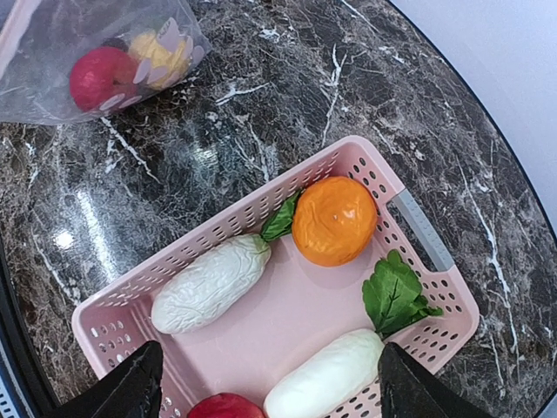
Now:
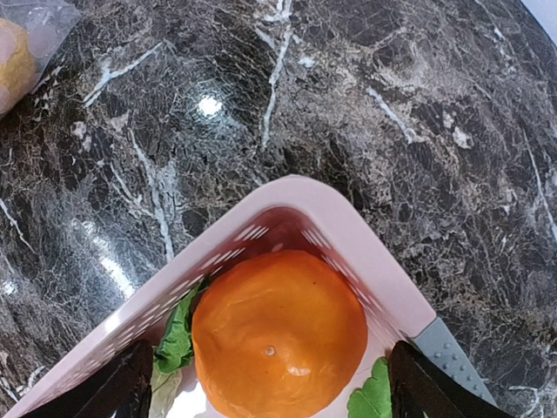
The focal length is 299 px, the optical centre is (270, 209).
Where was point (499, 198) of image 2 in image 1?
[440, 187]
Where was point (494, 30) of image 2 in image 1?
[444, 103]
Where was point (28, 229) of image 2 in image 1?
[157, 167]
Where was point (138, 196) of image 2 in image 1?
[252, 158]
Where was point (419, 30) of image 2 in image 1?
[401, 101]
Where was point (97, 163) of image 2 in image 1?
[225, 136]
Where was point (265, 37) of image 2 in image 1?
[325, 93]
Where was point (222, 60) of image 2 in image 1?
[303, 100]
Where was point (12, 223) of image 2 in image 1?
[140, 162]
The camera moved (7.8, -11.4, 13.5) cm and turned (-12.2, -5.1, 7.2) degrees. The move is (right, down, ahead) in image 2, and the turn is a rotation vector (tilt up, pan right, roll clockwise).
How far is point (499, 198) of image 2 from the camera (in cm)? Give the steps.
Match in image 1: (440, 187)
Lens distortion: too large to triangulate
Depth by eye: about 15.6 cm
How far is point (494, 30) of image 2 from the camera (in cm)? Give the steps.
Match in image 1: (444, 103)
Lens distortion: too large to triangulate
Depth by eye: about 15.8 cm
